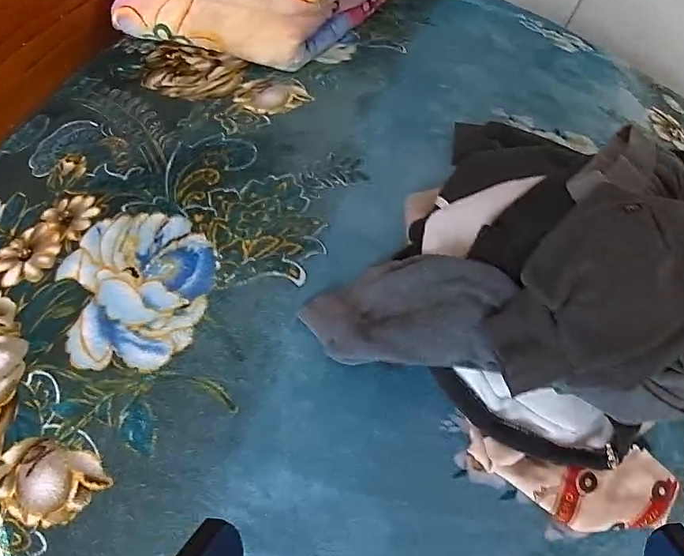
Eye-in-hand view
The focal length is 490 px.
<question>Estimate the distance from the camera to pixel (464, 321). Answer in a sentence.</question>
<answer>From where the picture was taken, pixel (464, 321) is about 384 millimetres away.</answer>
<question>Work out how far pixel (431, 370) is from the camera's viewpoint. Answer in a sentence.</question>
<answer>The range from the camera to pixel (431, 370) is 431 millimetres.</answer>
<question>depth check: pixel (232, 197) vs pixel (29, 411), which is farther
Answer in a sentence.</question>
<answer>Comparing pixel (232, 197) with pixel (29, 411), the object at greater depth is pixel (232, 197).</answer>
<question>What's the straight distance from the blue floral bedspread near (274, 457) over to pixel (232, 197)? Answer in a sentence.</question>
<answer>The Euclidean distance from the blue floral bedspread near (274, 457) to pixel (232, 197) measures 297 millimetres.</answer>
<question>Which object, pixel (96, 208) or pixel (274, 484), has more distance to the camera? Answer in a sentence.</question>
<answer>Measured from the camera, the farther of pixel (96, 208) and pixel (274, 484) is pixel (96, 208).</answer>
